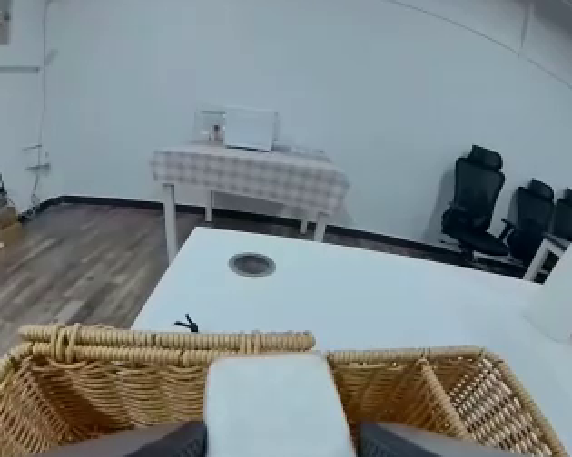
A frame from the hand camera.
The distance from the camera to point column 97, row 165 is 246 centimetres.
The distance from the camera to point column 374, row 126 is 230 centimetres.
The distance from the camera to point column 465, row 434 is 10 centimetres.
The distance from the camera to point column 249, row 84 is 223 centimetres.
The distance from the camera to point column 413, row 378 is 14 centimetres.
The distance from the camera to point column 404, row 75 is 215 centimetres.
